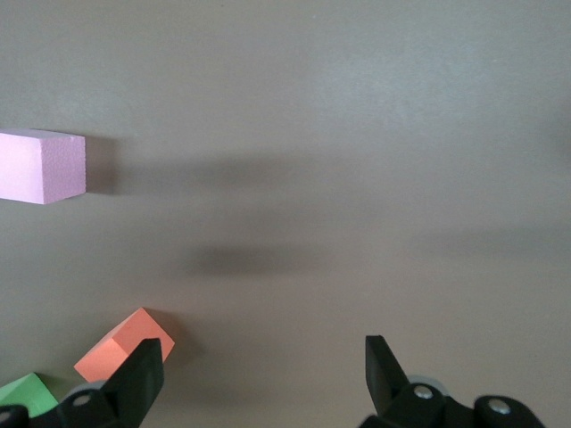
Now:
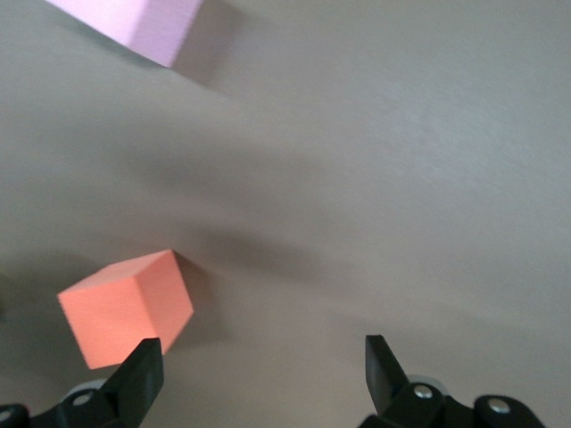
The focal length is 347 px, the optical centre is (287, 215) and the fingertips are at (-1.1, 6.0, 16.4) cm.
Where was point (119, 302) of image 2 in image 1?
[110, 357]
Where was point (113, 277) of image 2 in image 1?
[102, 342]
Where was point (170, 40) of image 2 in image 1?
[77, 177]
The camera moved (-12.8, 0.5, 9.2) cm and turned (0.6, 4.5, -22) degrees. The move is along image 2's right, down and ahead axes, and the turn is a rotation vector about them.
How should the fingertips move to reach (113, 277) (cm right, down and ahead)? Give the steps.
In image 1: (102, 342)
Lens distortion: small
Without the rotation = (102, 342) rotated by (-0.6, -4.5, 22) degrees = (28, 264)
Shift in x = 28 − 113 = -85 px
Pixels from centre = 28 − 287 = -259 px
Depth = (focal length × move right − pixels from centre × move ahead) / shift = (347 × (-12.8) − (-259) × 9.2) / (-85) = (-4441.6 − (-2382.8)) / (-85) = -2058.8 / (-85) = 24.2 cm
Right of the camera ≈ -12.3 cm
Down from the camera ≈ 4.4 cm
Offset = (right, down, depth) − fingertips = (-12.3, 4.4, 24.2) − (-1.1, 6.0, 16.4) = (-11.2, -1.6, 7.8) cm
Would the fingertips close on that exact spot? no
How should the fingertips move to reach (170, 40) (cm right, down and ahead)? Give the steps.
In image 1: (77, 177)
Lens distortion: small
Without the rotation = (77, 177) rotated by (-0.6, -4.5, 22) degrees = (70, 94)
Shift in x = 70 − 170 = -100 px
Pixels from centre = 70 − 287 = -217 px
Depth = (focal length × move right − pixels from centre × move ahead) / shift = (347 × (-12.8) − (-217) × 9.2) / (-100) = (-4441.6 − (-1996.4)) / (-100) = -2445.2 / (-100) = 24.5 cm
Right of the camera ≈ -8.3 cm
Down from the camera ≈ -12.6 cm
Offset = (right, down, depth) − fingertips = (-8.3, -12.6, 24.5) − (-1.1, 6.0, 16.4) = (-7.2, -18.6, 8.1) cm
Would the fingertips close on that exact spot? no
